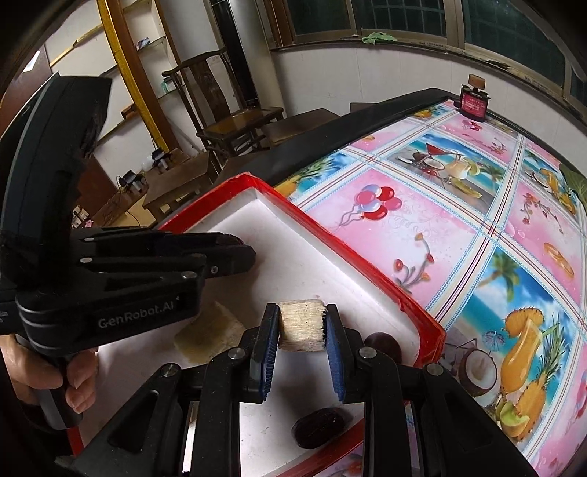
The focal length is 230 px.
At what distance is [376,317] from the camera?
0.12 meters

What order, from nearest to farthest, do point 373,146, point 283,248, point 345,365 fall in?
point 345,365, point 283,248, point 373,146

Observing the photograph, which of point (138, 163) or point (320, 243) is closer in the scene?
point (320, 243)

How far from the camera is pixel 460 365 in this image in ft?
0.32

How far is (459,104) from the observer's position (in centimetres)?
28.0

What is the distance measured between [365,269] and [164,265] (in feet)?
0.34

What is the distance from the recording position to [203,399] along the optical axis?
0.05 metres

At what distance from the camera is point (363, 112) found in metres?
0.31

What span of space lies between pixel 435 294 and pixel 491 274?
56mm

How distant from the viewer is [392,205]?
180 mm

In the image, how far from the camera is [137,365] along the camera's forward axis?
12.9cm

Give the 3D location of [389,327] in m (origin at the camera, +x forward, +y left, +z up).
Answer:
(0.121, -0.053, -0.045)

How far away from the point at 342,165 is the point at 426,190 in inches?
3.64

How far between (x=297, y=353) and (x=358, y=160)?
201mm

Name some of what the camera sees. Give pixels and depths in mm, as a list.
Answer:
- pale chunk (301,324): 108 mm

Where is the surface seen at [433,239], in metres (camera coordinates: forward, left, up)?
(0.153, -0.104, 0.010)

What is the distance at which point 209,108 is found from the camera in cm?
118.2
